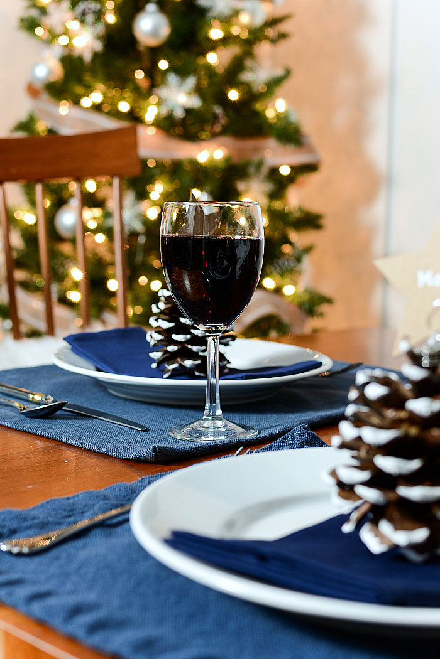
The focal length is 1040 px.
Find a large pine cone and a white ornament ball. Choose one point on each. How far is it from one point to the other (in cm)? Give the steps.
Large pine cone: pixel (180, 341), depth ≈ 87.5 cm
White ornament ball: pixel (66, 220), depth ≈ 244.3 cm
Gap in the image plane ≈ 42.1 cm
Depth gap = 244.3 - 87.5 = 156.8 cm
Distance = √(gap in the image plane² + depth gap²) = √(42.1² + 156.8²) = 162.4 cm
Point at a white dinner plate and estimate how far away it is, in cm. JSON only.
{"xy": [198, 388], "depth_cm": 84.0}
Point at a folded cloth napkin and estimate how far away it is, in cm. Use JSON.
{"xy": [139, 360], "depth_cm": 92.3}
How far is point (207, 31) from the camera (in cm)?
239.6
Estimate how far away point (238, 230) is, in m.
0.789
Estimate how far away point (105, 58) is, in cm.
250.5
